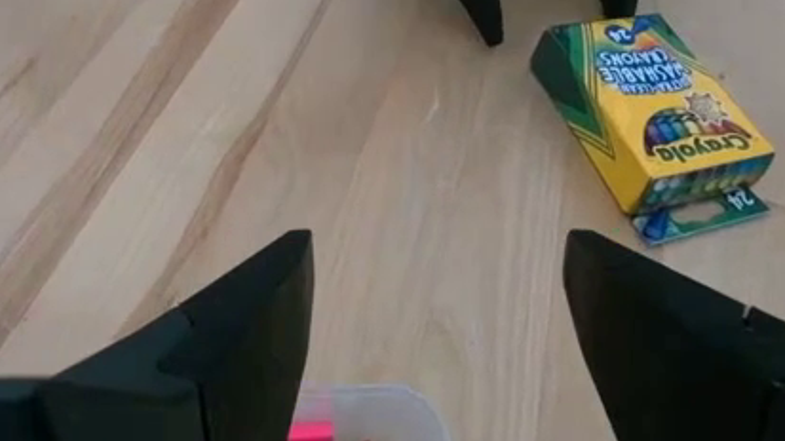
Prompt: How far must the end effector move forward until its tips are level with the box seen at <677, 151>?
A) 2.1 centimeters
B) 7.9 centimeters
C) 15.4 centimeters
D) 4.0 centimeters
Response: C) 15.4 centimeters

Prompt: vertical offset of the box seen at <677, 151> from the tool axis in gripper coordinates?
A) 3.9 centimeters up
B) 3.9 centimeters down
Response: B) 3.9 centimeters down

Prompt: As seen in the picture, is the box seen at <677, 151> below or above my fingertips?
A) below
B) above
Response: B) above

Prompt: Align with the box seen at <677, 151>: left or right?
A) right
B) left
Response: A) right

